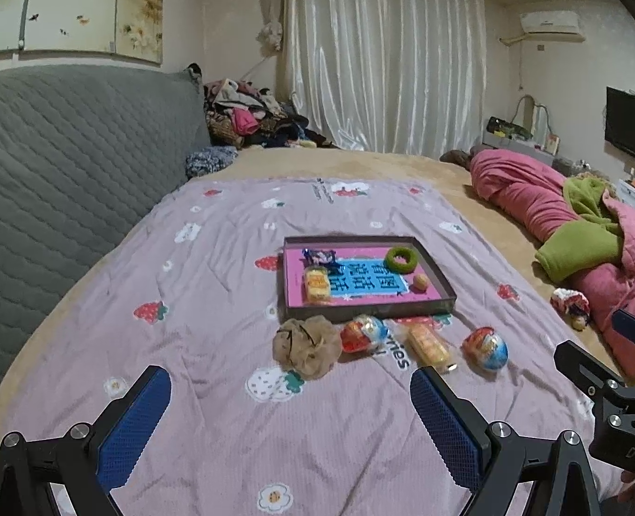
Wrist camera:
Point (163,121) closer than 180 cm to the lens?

yep

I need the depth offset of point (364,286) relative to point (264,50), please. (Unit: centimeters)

-168.4 cm

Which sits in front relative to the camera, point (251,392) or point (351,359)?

point (251,392)

